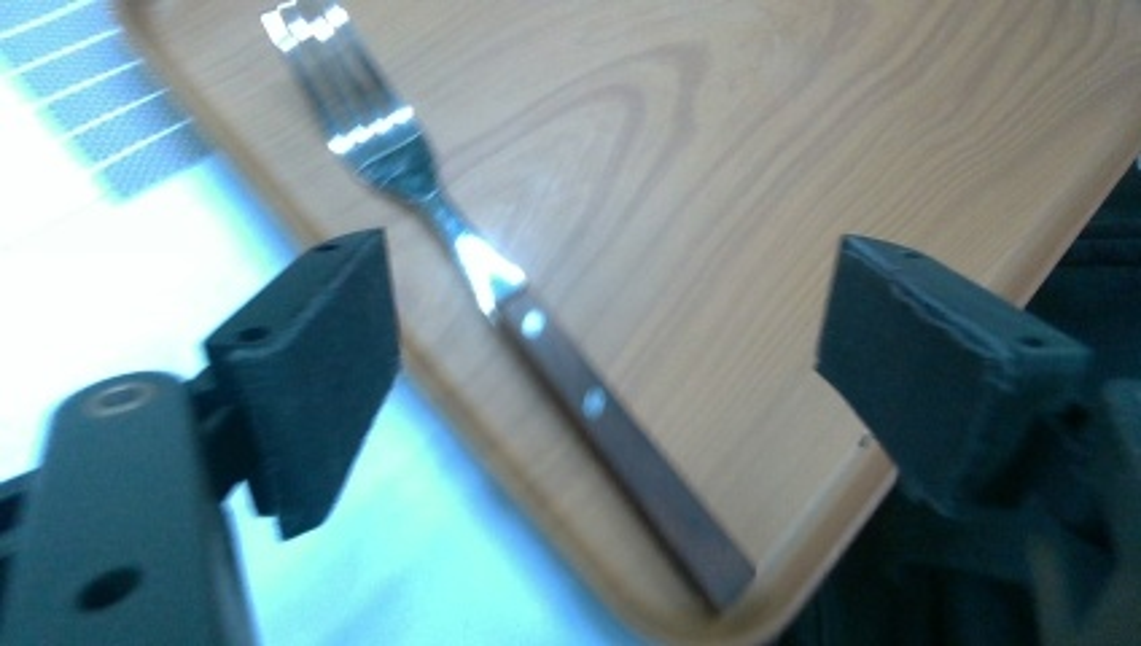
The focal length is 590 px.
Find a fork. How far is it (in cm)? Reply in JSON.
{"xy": [370, 125], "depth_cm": 17.7}
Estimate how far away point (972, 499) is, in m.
0.08
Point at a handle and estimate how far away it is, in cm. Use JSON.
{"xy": [711, 558], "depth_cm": 15.6}
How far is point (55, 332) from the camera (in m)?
0.15
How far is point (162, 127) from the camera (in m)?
0.17
